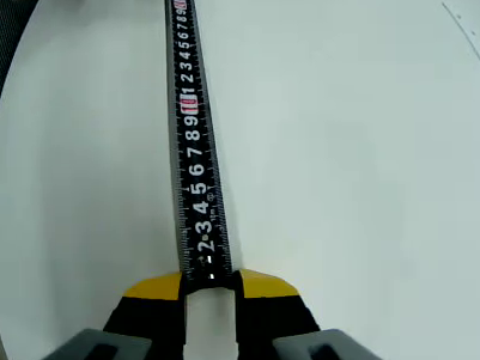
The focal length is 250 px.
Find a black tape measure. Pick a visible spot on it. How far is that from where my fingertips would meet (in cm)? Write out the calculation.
Where the fingertips would meet: at (220, 269), depth ≈ 12.5 cm
Black tape measure: at (204, 245), depth ≈ 11.8 cm
Forward = object depth - fingertip depth = 11.8 - 12.5 = -0.7 cm
Right of the fingertips ≈ -0.8 cm
Down from the fingertips ≈ -1.7 cm
Distance = √(forward² + right² + down²) = √((-0.7)² + (-0.8)² + (-1.7)²) = 2.0 cm
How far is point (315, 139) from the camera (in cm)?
15.1
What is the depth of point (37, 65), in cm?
18.2
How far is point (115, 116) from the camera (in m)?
0.160
